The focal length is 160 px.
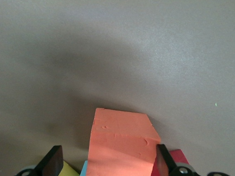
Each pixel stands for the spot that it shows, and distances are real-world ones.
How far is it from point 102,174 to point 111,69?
4.21 inches

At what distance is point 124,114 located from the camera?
18.2cm

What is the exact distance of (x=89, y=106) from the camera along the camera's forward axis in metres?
0.194

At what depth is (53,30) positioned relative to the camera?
0.576ft

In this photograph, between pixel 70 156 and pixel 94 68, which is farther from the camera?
pixel 70 156

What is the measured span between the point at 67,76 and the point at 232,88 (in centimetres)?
19.3

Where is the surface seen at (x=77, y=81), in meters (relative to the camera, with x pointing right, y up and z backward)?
(-0.047, 0.008, -0.188)

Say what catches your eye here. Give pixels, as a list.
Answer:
- red block [177, 158]

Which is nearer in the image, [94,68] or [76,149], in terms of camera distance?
[94,68]

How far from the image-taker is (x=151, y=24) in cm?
17.0

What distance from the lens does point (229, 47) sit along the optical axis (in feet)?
0.565

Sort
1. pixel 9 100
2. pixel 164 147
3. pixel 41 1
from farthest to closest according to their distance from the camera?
pixel 9 100 → pixel 41 1 → pixel 164 147

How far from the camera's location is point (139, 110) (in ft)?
0.634

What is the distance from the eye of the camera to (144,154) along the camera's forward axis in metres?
0.141

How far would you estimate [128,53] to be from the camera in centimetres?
17.8

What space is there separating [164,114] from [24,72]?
174 millimetres

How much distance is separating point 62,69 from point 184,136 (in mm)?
170

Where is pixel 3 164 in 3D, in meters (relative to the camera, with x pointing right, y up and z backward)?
(-0.154, -0.104, -0.218)
